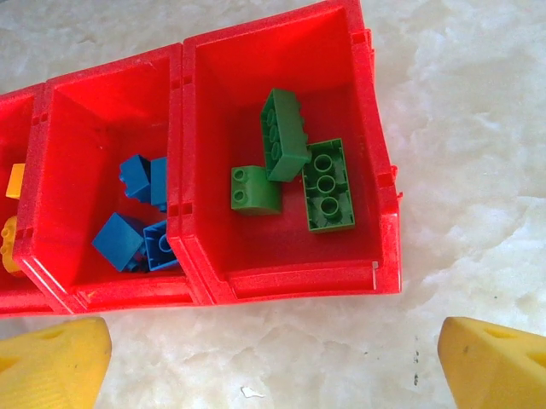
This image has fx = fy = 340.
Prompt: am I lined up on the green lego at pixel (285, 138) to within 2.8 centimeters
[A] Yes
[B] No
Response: A

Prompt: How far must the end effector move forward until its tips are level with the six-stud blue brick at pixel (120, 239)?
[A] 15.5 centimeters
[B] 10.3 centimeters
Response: A

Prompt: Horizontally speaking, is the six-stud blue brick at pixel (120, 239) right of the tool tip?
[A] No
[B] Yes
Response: A

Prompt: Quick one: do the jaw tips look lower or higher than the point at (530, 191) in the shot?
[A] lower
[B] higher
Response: A

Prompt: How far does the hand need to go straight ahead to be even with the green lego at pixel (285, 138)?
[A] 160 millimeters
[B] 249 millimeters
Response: A

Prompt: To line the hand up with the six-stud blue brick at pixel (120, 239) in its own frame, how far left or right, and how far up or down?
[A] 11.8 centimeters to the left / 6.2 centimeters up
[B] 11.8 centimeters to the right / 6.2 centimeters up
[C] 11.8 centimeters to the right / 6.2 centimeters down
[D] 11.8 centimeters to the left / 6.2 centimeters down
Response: D

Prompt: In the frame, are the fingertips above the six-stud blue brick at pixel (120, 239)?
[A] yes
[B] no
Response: B

